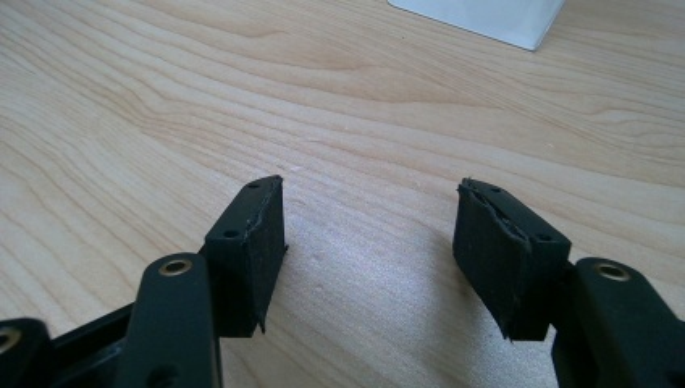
Which is closest to the camera between the point at x=584, y=109 and the point at x=684, y=282? The point at x=684, y=282.
Guess how far the point at x=396, y=118 is from the lens. Use cm. 14.0 cm.
In this image, which is closer: the point at x=344, y=270 or the point at x=475, y=123? The point at x=344, y=270.
Could you work out the distance between the point at x=475, y=123 and the point at x=458, y=120 (cm)? 0.7 cm.
Please report the distance between the lens and the point at x=396, y=154. Use cm. 12.9 cm.
